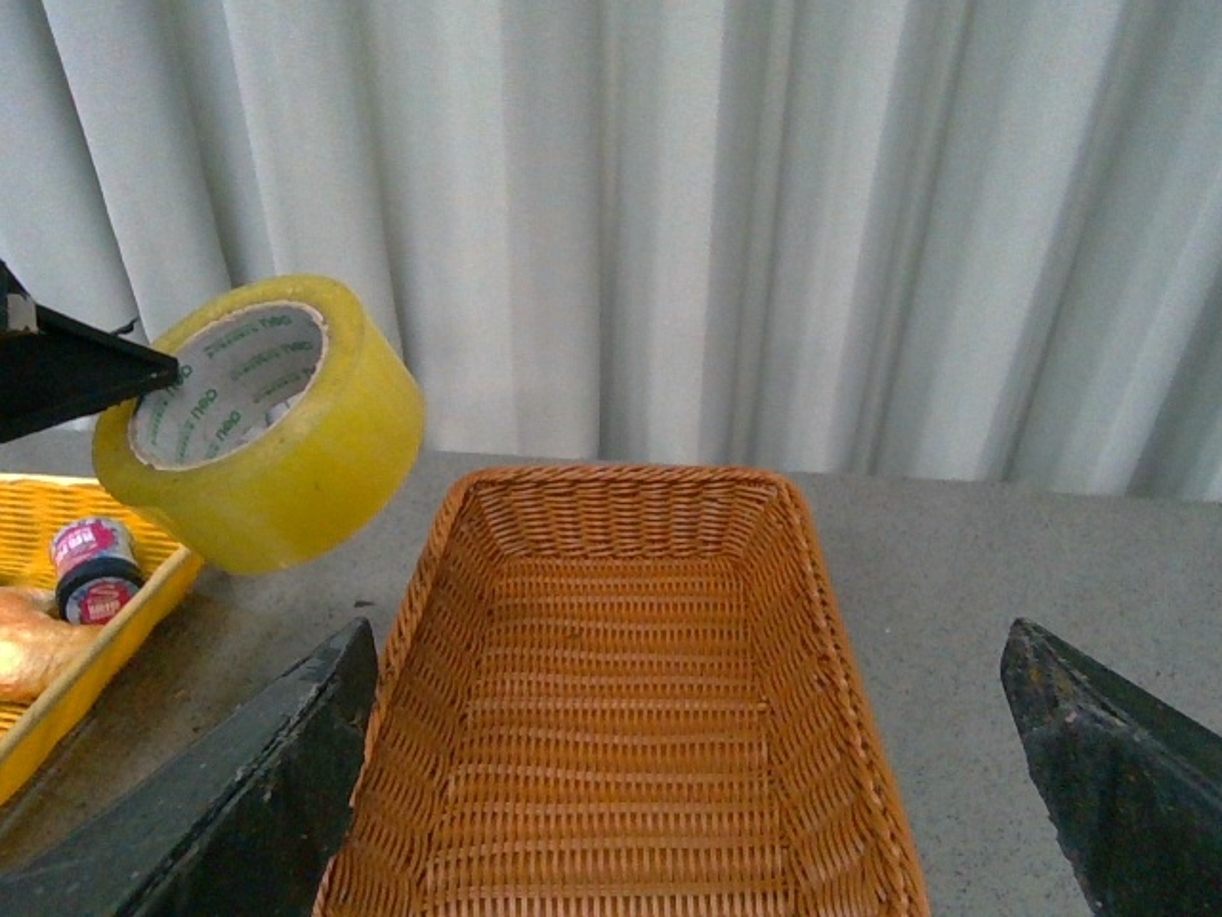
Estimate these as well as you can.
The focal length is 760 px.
A string stretched from the basket @ (621, 725) to the shallow yellow woven tray @ (35, 505) would measure forty-seven centimetres.
In reality, the tape @ (281, 440) is ten centimetres wide.
Measured from the camera, the tape @ (281, 440) is twenty-four centimetres away.
The basket @ (621, 725) sits forty-three centimetres from the camera.
